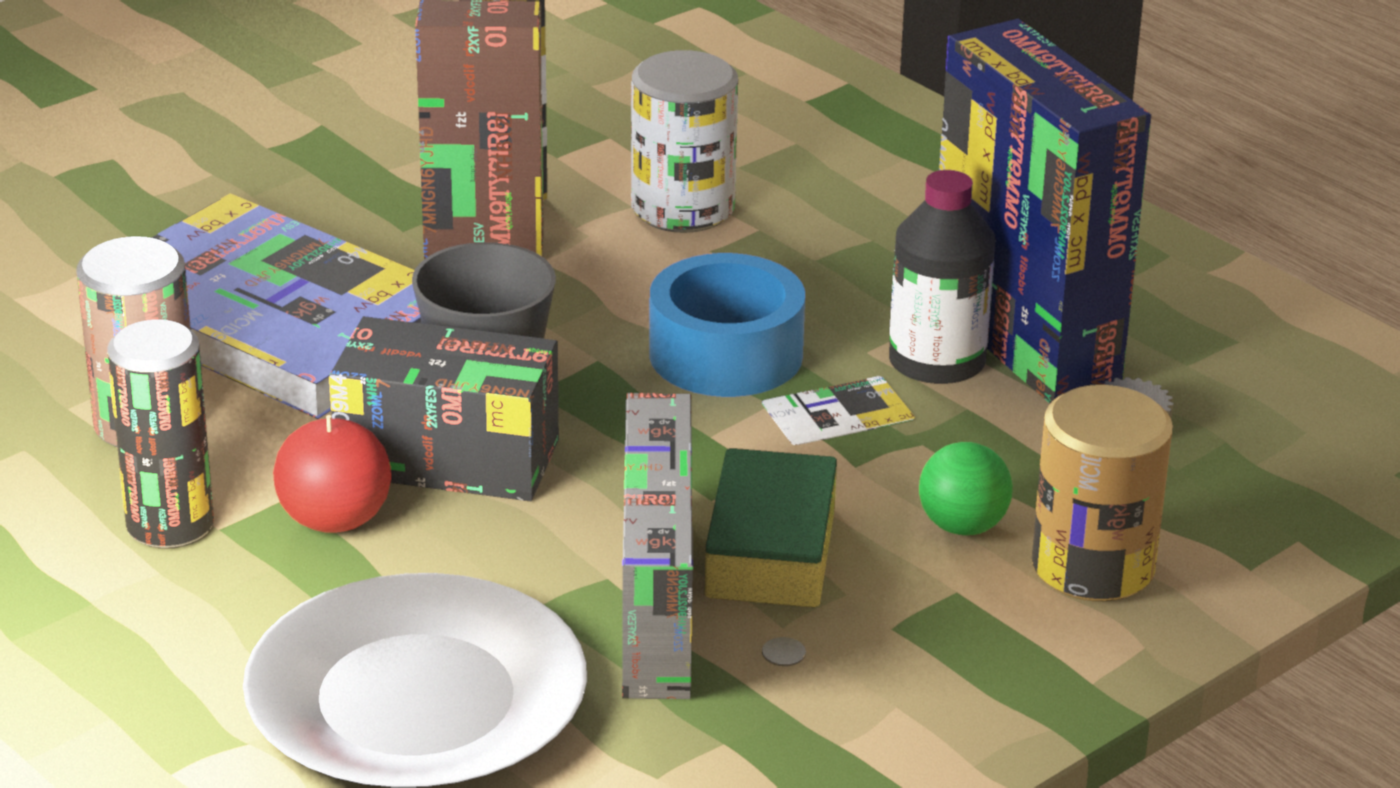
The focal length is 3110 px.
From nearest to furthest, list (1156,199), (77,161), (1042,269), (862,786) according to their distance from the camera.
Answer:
(862,786) → (1042,269) → (77,161) → (1156,199)

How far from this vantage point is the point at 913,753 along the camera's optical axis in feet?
5.638

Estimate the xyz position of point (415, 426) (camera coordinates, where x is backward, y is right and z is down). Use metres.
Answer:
(-1.900, -0.174, 0.020)

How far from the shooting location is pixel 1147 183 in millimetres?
3888

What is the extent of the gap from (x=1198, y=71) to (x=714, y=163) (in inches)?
82.88

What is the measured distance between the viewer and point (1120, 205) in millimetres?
1949

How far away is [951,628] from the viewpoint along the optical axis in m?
1.814

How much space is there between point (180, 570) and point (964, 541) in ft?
1.547

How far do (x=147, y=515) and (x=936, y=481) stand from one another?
471mm

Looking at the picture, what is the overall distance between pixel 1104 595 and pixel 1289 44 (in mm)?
2522

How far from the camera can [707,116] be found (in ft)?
7.019

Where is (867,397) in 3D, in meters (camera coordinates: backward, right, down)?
(-2.016, 0.109, 0.002)

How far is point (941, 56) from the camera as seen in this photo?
11.283 feet

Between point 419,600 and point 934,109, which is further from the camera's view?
point 934,109

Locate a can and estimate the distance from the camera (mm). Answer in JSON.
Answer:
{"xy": [161, 433], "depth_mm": 1817}

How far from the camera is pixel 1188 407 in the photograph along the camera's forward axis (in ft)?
6.608

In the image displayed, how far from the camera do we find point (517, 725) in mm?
1718

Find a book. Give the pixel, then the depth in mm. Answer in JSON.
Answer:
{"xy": [280, 298], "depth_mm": 2056}

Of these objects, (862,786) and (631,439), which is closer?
(862,786)
